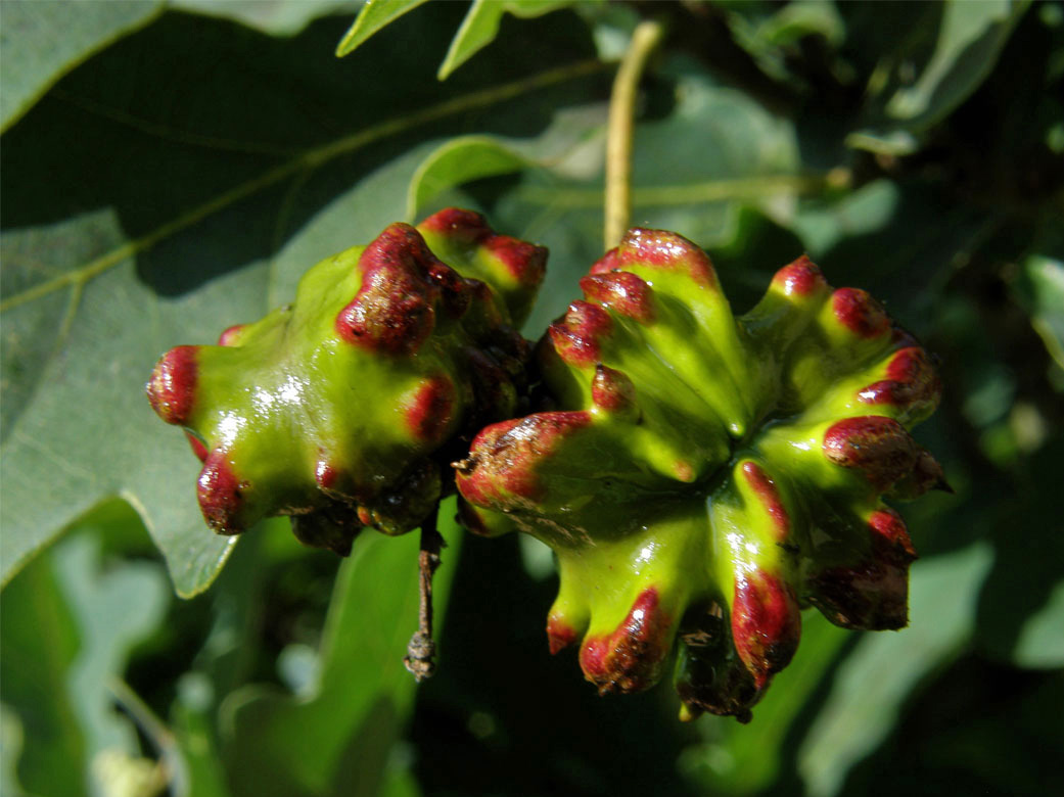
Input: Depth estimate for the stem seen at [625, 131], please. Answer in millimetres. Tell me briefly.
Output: About 108 millimeters.
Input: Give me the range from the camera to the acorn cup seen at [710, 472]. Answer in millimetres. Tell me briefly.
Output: Roughly 88 millimeters.
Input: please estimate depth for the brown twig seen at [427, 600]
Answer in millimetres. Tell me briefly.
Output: Estimated at 90 millimeters.
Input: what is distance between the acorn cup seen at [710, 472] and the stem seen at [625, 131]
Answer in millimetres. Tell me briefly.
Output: Straight line: 28 millimeters.
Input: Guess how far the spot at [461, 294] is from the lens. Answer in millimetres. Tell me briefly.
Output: Somewhere near 87 millimeters.
